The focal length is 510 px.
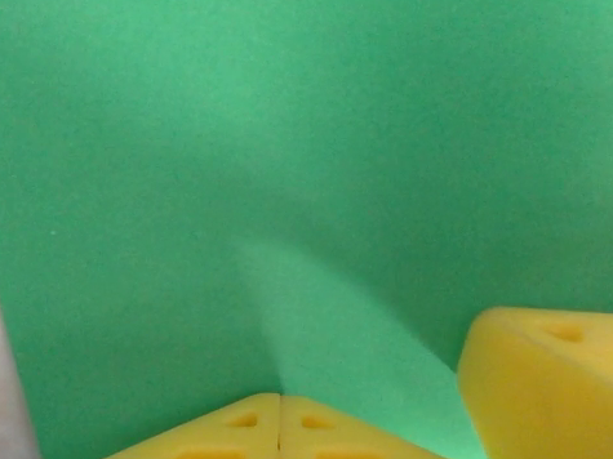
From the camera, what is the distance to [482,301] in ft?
0.304

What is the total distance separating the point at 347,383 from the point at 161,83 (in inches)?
2.36

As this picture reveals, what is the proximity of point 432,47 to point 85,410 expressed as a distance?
0.074m

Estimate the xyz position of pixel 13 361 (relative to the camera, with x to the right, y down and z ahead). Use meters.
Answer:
(-0.039, 0.017, 0.064)

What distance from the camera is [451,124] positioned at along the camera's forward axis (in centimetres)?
8.2

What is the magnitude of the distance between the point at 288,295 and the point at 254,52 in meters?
0.038

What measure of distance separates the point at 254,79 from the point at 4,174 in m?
0.035

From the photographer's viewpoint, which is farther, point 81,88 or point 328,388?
point 328,388

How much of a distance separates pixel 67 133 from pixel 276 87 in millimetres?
29

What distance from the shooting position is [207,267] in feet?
0.251

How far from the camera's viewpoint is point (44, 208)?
0.062 m

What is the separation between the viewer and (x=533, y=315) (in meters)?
0.085

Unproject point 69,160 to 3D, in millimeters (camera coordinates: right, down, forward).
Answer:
(-30, -9, 62)

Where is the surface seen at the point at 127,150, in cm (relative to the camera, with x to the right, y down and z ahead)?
(-2.4, -1.1, 6.6)

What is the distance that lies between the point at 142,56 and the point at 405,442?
6.4cm

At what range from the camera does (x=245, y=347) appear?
8.3cm

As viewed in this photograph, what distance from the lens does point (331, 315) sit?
87mm

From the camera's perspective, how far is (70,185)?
2.48 inches

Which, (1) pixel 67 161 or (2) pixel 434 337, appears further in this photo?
(2) pixel 434 337

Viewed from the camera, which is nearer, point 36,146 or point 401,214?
point 36,146

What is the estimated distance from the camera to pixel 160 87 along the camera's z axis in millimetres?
66
